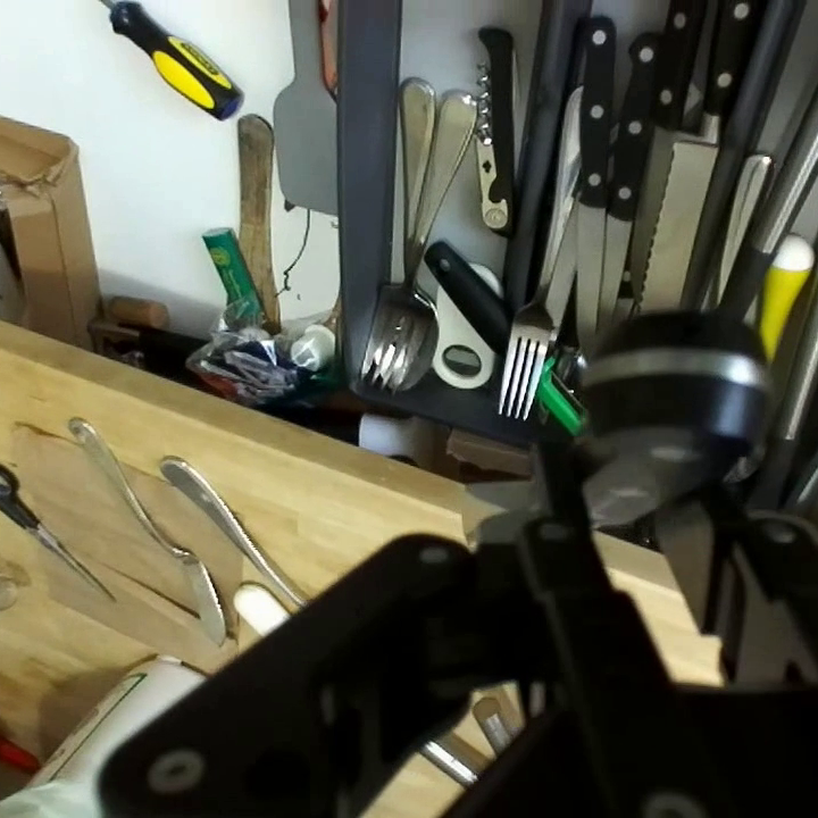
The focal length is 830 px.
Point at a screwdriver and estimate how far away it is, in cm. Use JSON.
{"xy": [190, 72], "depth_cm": 54.2}
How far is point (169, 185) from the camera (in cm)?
63.3
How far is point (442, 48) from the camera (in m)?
0.494
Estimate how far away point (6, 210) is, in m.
0.649
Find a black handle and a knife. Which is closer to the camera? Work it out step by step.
Black handle: pixel (478, 302), depth: about 56.4 cm
Knife: pixel (599, 35), depth: about 45.5 cm
Comparison: 45.5 < 56.4
Closer to the camera: knife
